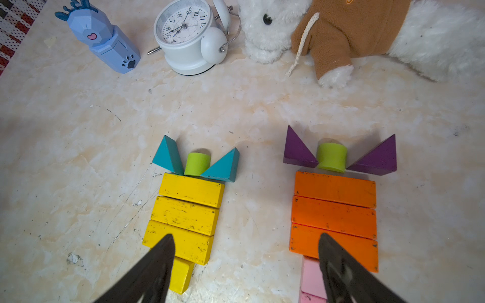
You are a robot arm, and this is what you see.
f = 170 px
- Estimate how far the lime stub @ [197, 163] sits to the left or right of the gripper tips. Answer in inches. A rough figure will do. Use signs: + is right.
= -3
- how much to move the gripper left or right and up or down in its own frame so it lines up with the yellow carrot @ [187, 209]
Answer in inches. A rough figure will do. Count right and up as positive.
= (-3, -3)
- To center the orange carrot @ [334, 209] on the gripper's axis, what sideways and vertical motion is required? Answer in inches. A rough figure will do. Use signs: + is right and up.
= (4, -2)
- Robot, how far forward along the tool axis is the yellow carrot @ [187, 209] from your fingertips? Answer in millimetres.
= 106
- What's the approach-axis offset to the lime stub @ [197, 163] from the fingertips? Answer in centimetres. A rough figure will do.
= 14
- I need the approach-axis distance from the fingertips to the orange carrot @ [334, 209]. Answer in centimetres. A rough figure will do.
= 9
